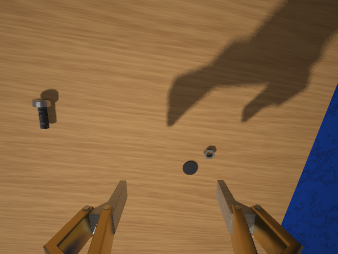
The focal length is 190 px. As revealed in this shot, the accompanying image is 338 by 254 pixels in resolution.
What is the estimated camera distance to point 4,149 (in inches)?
9.61

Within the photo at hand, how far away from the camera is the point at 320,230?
1.440 metres

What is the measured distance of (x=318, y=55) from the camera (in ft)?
0.757

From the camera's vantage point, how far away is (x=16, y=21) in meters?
0.201

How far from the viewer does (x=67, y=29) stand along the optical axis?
206mm

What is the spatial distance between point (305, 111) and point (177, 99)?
173 mm

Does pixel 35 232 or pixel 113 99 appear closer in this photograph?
pixel 113 99

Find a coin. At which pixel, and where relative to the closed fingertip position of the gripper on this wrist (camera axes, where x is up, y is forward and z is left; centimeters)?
[190, 168], offset (0.1, 8.7, -2.8)

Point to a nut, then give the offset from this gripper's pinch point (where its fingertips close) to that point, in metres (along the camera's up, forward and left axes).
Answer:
[211,155], offset (0.020, 0.081, -0.056)

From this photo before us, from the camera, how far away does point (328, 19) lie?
8.62 inches

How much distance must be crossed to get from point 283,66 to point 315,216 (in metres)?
1.665

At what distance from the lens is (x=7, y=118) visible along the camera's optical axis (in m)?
0.232

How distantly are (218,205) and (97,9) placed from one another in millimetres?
303

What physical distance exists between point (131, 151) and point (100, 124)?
53mm

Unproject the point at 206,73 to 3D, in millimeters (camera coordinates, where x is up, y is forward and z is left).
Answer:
(65, 230, -46)

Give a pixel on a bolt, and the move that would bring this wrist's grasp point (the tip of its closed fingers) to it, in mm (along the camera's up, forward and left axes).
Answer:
(42, 111), offset (77, 40, 149)

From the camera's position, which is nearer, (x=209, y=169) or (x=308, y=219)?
(x=209, y=169)

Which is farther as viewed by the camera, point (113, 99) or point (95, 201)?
point (95, 201)

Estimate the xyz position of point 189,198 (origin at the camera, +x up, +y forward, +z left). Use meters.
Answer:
(-0.108, 0.285, -0.030)

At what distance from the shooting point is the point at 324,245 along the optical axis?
1494mm
